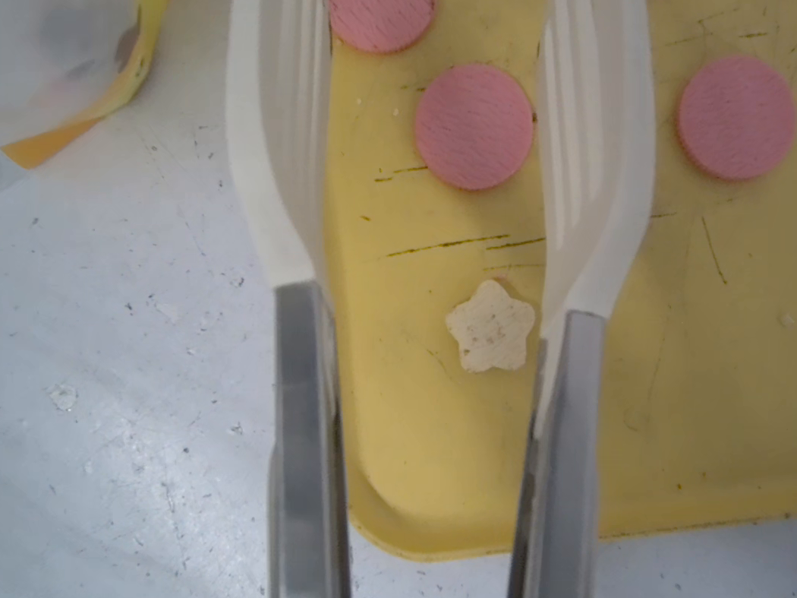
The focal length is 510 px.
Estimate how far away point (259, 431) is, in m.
0.184
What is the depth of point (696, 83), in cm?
18.6
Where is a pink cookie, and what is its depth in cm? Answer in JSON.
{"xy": [475, 115], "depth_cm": 18.3}
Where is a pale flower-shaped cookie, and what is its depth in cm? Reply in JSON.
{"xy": [489, 324], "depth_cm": 17.9}
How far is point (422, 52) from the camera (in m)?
0.187
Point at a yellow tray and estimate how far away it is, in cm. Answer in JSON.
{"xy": [783, 371], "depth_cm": 18.4}
